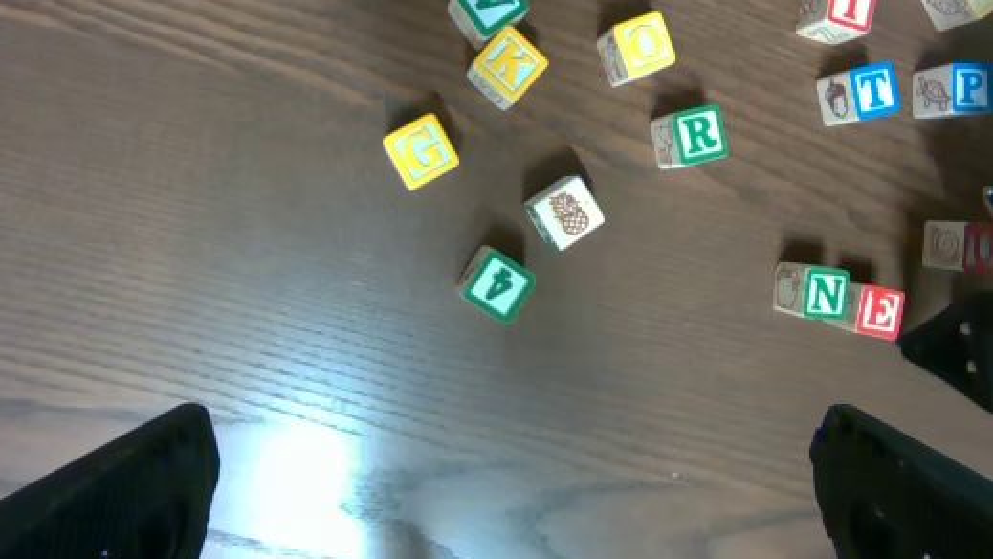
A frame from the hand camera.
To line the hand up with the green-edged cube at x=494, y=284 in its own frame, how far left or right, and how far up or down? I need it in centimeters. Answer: In the gripper frame, pointing the fingers straight at the green-edged cube at x=494, y=284 calls for a shift of 0.8 centimeters left and 10.1 centimeters down.
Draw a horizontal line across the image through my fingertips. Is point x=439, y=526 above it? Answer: No.
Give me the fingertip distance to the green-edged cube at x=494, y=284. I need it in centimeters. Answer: 23.2 centimeters away.
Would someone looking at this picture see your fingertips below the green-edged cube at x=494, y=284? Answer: Yes.
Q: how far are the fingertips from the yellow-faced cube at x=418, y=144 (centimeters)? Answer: The fingertips are 23.8 centimeters from the yellow-faced cube at x=418, y=144.
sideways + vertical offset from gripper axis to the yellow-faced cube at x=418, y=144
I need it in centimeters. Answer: The alignment correction needed for the yellow-faced cube at x=418, y=144 in the tool frame is 4.6 centimeters left and 3.2 centimeters down.
